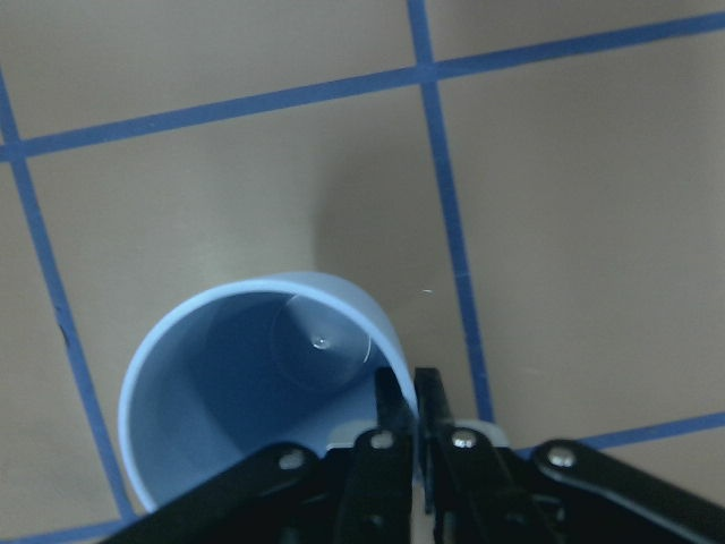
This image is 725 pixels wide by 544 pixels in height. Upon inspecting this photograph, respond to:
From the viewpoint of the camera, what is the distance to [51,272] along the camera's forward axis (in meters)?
0.321

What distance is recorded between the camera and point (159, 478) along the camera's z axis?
15.2cm

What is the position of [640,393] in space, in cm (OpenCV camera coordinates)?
(17.0, 7.8, 33.5)

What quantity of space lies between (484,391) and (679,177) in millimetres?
173

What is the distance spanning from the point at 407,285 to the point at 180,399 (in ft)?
0.567

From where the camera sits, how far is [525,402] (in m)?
0.337

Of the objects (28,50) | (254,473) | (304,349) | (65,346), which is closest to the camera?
(254,473)

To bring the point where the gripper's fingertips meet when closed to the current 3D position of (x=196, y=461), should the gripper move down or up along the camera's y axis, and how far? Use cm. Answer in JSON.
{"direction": "down", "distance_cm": 2.3}

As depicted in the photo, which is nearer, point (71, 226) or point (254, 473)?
point (254, 473)

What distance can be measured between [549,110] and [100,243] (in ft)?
0.905

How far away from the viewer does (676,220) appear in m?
0.315

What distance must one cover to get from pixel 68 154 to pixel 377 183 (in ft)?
0.592

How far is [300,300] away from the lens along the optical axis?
0.259m

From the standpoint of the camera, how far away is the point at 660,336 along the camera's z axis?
0.328 metres

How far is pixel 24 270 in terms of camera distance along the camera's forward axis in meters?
0.320

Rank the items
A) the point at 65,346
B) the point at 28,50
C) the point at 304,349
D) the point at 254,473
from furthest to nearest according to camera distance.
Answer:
the point at 65,346
the point at 28,50
the point at 304,349
the point at 254,473

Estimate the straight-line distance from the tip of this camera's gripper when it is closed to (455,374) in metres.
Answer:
0.181

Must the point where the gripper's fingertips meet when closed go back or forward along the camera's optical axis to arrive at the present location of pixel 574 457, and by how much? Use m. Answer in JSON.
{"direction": "back", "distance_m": 0.057}

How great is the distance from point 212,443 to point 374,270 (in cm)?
16.1

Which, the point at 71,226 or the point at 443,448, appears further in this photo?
the point at 71,226

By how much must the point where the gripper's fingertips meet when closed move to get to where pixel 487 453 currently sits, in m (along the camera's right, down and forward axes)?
(0.012, -0.002, -0.054)

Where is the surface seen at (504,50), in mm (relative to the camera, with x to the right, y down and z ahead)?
(75, -124, 298)

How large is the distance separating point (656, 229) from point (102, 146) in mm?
330

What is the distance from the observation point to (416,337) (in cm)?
32.8

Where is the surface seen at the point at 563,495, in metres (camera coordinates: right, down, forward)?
(0.036, 0.043, 0.100)

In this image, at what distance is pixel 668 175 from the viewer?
31.0 cm
